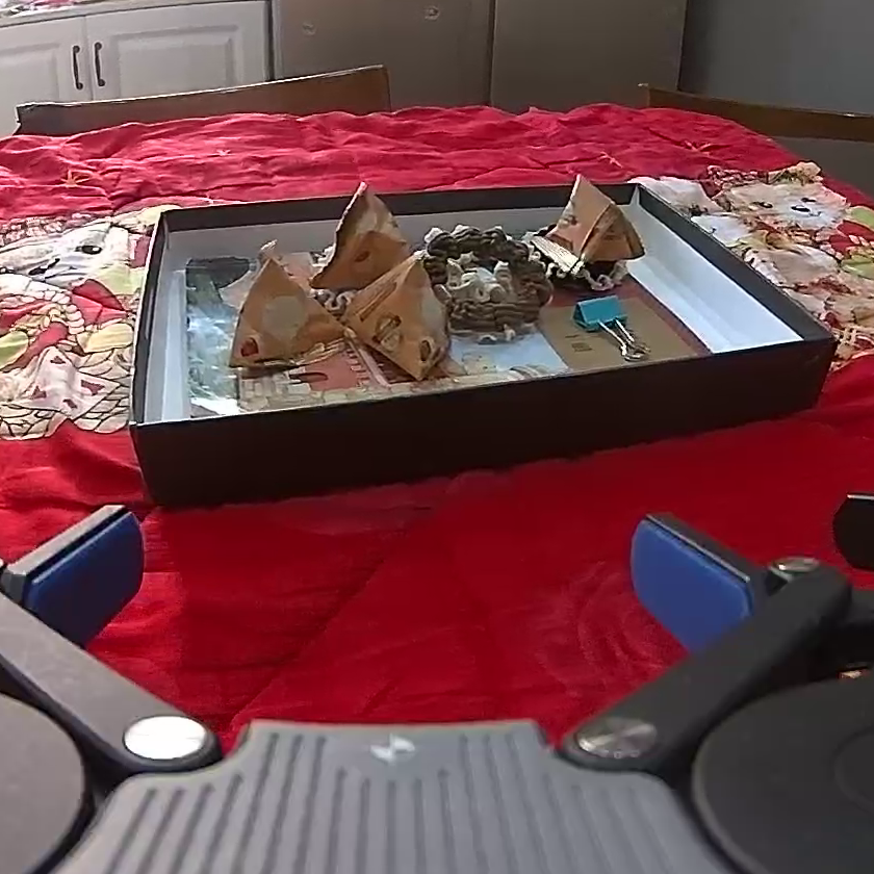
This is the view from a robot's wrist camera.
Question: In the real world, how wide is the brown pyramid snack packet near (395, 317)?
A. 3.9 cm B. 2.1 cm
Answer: A.

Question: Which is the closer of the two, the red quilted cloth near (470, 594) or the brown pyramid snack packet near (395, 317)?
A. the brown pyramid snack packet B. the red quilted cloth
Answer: B.

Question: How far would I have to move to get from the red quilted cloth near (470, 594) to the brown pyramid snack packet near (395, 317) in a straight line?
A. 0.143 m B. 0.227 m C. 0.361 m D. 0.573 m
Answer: A.

